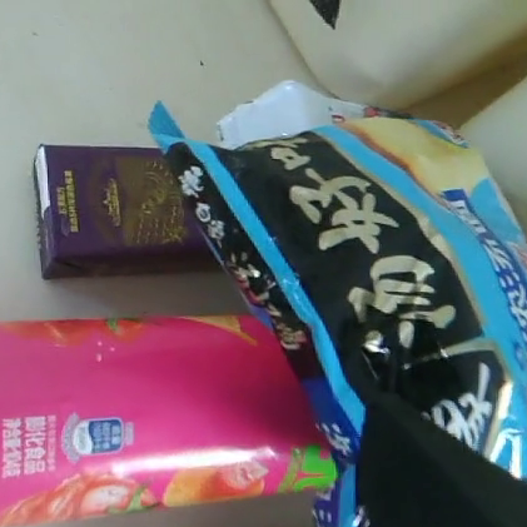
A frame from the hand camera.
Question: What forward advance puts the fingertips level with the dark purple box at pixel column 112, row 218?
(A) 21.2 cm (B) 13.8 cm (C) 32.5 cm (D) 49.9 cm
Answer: (B) 13.8 cm

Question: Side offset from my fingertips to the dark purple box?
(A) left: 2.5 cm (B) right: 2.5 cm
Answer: (A) left: 2.5 cm

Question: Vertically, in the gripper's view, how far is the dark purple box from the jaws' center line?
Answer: Up: 0.7 cm

